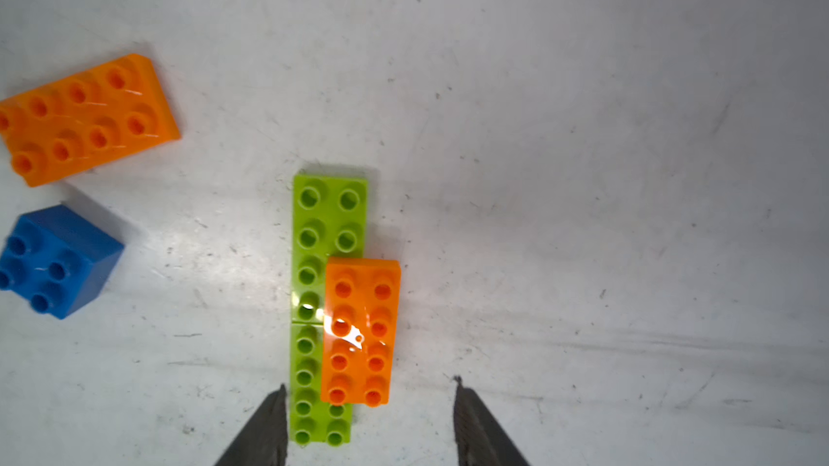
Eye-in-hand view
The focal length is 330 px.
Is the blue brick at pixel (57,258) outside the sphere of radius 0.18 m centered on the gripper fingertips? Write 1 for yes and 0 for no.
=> 0
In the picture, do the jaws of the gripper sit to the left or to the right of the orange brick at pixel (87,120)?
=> right
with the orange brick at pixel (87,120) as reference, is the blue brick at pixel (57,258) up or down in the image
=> down
